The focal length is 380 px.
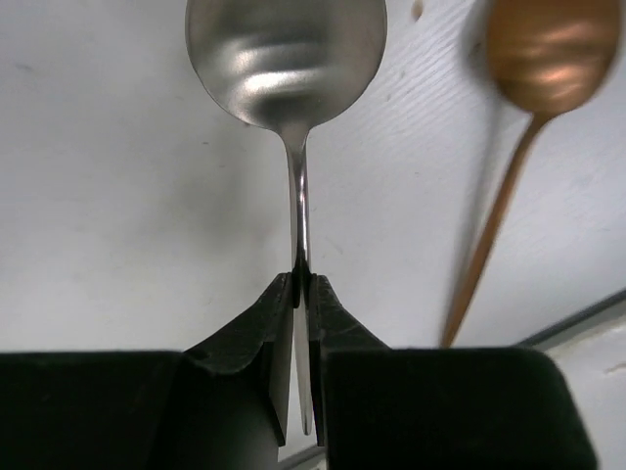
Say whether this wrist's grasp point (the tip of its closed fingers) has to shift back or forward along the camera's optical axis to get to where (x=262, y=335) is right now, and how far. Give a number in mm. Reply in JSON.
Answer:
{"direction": "back", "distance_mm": 63}

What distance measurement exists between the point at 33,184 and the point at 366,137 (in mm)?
127

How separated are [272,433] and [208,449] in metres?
0.03

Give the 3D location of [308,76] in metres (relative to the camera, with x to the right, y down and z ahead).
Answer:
(-0.002, -0.046, 0.107)

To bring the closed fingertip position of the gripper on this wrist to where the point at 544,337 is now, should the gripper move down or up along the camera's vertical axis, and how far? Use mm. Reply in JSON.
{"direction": "down", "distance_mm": 45}

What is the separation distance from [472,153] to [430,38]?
50mm

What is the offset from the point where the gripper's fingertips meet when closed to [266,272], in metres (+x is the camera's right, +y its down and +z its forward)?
(-0.017, -0.001, 0.032)

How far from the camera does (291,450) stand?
29.6cm

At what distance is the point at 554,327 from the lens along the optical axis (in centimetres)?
23.4

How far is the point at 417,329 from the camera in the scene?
0.724ft

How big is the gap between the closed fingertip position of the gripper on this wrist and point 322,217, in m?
0.03

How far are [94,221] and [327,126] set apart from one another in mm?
101

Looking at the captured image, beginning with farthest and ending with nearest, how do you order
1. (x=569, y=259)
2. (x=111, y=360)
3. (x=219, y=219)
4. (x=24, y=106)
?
(x=569, y=259)
(x=219, y=219)
(x=24, y=106)
(x=111, y=360)

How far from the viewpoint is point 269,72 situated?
10.8cm

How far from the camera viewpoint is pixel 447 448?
1.14 inches

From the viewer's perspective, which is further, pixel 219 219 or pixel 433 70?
pixel 219 219

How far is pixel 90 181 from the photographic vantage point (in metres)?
0.14

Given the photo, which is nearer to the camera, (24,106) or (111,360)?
(111,360)

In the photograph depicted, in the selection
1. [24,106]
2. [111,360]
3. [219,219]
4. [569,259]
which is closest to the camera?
[111,360]

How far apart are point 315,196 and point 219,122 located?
4.7cm

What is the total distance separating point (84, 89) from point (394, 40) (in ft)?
0.34

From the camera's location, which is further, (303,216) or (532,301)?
(532,301)

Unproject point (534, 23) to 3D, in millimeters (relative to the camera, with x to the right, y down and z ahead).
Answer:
(65, -64, 112)

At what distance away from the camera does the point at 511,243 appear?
187 mm

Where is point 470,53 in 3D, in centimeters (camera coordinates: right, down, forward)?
(5.3, -6.4, 13.1)

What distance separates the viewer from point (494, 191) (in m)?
0.17

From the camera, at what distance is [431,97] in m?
0.14
